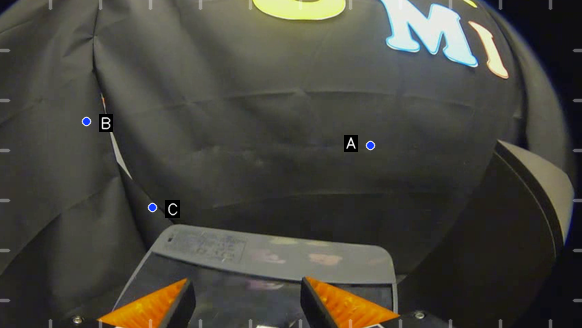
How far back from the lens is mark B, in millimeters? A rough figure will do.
362 millimetres

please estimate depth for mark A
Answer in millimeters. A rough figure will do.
505 millimetres

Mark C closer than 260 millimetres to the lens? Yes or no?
No

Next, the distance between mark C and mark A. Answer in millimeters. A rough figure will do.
594 millimetres

